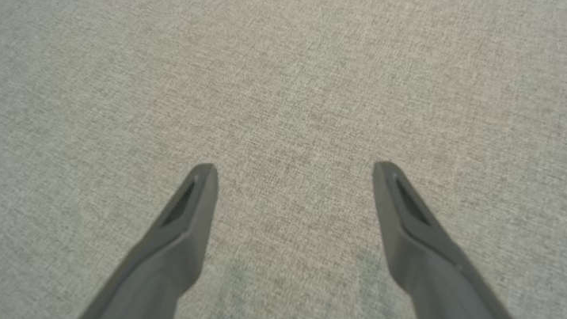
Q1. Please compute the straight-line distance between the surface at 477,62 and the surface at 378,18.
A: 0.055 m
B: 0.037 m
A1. A

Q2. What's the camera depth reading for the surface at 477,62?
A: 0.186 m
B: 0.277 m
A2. A

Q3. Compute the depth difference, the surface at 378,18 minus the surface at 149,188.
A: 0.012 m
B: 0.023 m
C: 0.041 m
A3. C

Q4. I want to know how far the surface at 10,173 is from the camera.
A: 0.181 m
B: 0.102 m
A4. A

